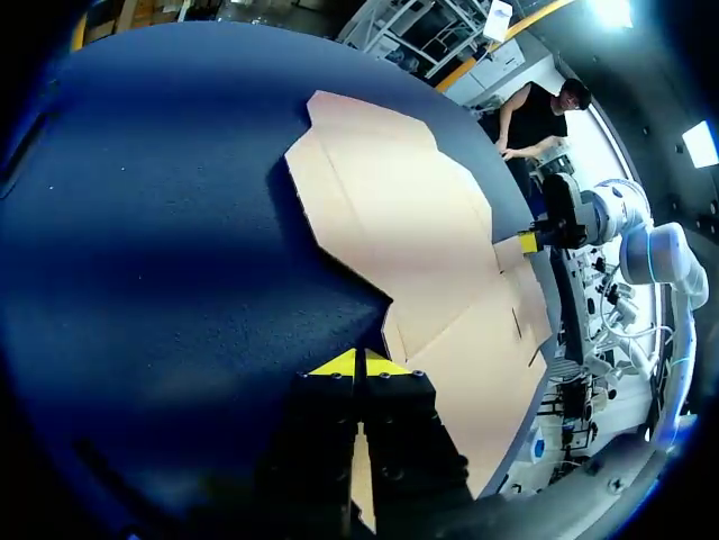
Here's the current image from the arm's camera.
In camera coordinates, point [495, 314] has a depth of 21.4 centimetres.
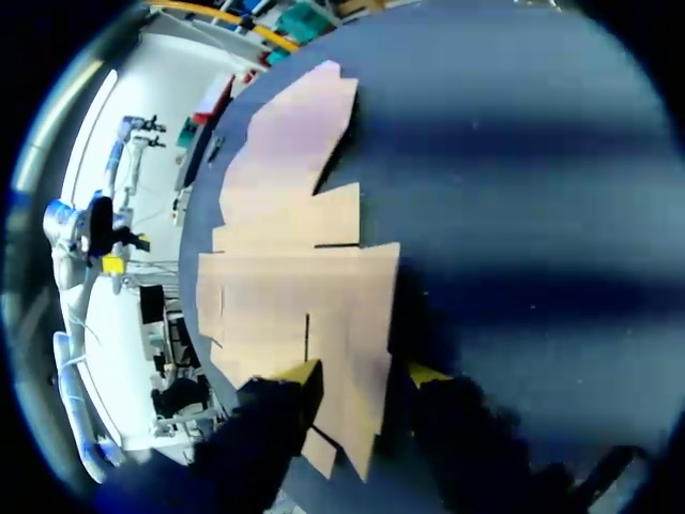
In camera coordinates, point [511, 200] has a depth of 8.4 centimetres.
